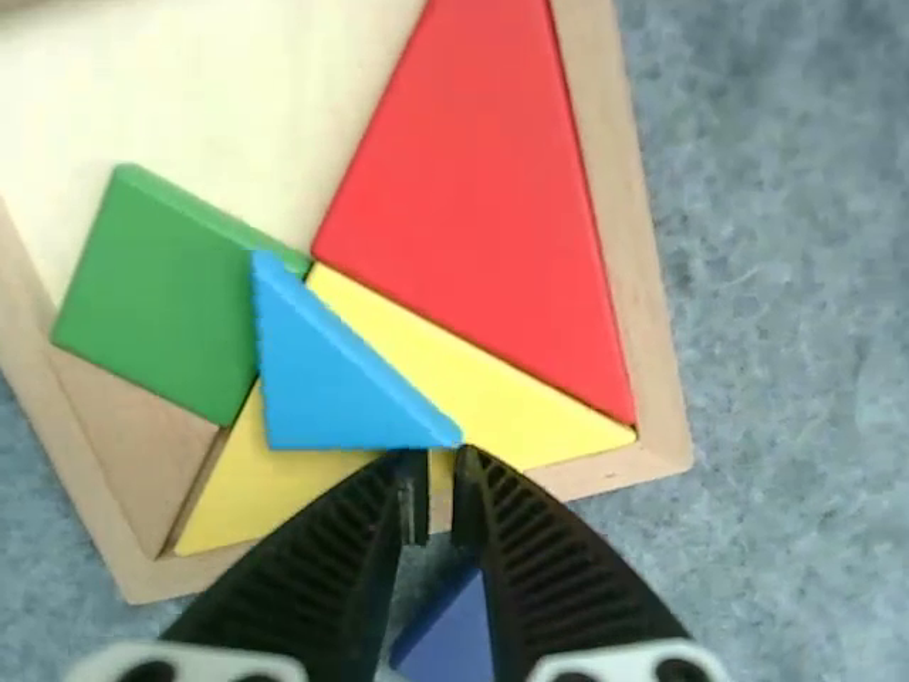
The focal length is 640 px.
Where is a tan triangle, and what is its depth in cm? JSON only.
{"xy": [147, 444], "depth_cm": 12.3}
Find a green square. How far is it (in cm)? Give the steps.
Location: (155, 293)
Edges: (131, 382), (217, 208)
Size in the image = √((217 − 131)² + (382 − 208)²) = 194 px
Physical size ≈ 3.6 cm
Depth = focal length × physical size / size in the image = 640 × 3.6 / 194 = 11.9 cm
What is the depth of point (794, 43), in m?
0.112
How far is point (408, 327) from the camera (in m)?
0.115
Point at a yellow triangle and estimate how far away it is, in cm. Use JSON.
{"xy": [512, 407], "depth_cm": 12.1}
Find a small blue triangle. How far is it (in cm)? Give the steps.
Location: (318, 377)
Edges: (268, 444), (364, 341)
Size in the image = √((364 − 268)² + (444 − 341)²) = 141 px
Physical size ≈ 2.5 cm
Depth = focal length × physical size / size in the image = 640 × 2.5 / 141 = 11.3 cm
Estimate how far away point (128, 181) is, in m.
0.107
